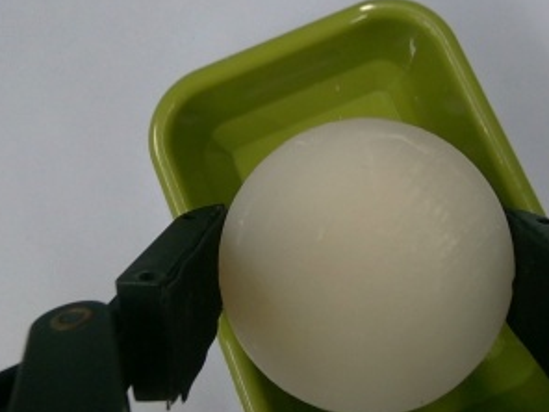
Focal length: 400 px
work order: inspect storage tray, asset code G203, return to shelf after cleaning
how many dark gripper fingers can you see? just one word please two
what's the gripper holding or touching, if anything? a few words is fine a smooth off-white ball
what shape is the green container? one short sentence it's a rectangle with rounded corners.
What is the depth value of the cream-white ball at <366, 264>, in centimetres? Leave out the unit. 6.9
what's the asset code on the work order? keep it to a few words asset code G203
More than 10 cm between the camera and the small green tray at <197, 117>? yes
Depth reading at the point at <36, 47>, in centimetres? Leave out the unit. 17.0
